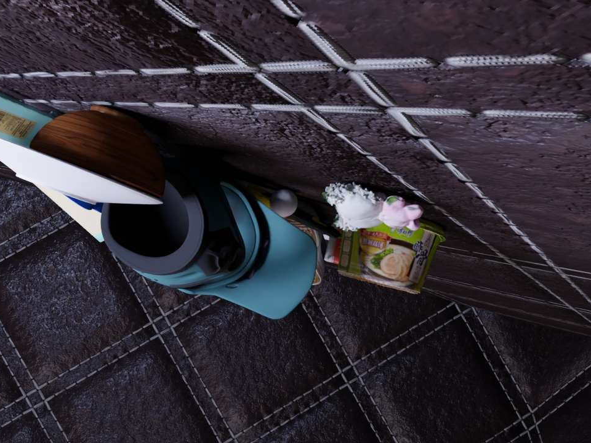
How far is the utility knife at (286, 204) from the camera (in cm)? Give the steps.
Edges: (255, 185), (331, 237)
Real size parallel to the image plane ~ 13.7 cm
Apparent size = sqrt((331 - 255)**2 + (237 - 185)**2) = 92 px
Focal length ~ 560 px
Distance from the camera = focal length * real size / apparent size = 560 * 13.7 / 92 = 83.4 cm
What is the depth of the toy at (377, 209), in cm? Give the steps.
Edges: (333, 207), (420, 207)
Real size parallel to the image plane ~ 10.0 cm
Apparent size = 420 - 333 = 87 px
Distance from the camera = focal length * real size / apparent size = 560 * 10.0 / 87 = 64.4 cm
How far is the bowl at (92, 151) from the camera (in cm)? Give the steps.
Edges: (34, 136), (164, 190)
Real size parallel to the image plane ~ 15.1 cm
Apparent size = sqrt((164 - 34)**2 + (190 - 136)**2) = 141 px
Distance from the camera = focal length * real size / apparent size = 560 * 15.1 / 141 = 60.0 cm
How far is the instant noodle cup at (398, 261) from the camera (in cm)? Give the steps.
Edges: (342, 239), (445, 239)
Real size parallel to the image plane ~ 14.7 cm
Apparent size = 445 - 342 = 103 px
Distance from the camera = focal length * real size / apparent size = 560 * 14.7 / 103 = 79.9 cm
